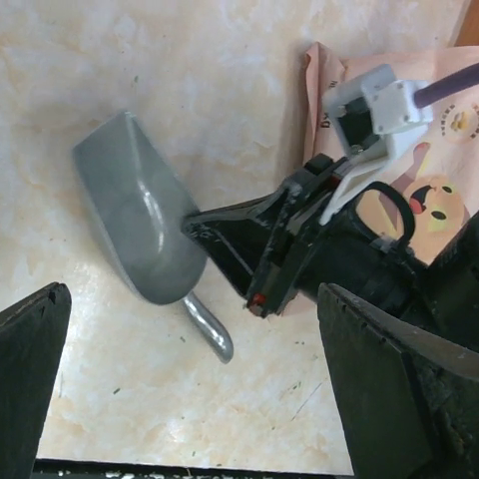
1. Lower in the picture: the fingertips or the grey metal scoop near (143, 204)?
The fingertips.
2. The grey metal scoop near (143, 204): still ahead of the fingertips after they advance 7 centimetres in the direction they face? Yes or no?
Yes.
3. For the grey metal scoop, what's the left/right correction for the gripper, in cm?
3.7 centimetres to the left.
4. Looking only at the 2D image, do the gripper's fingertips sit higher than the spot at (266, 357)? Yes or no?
Yes.
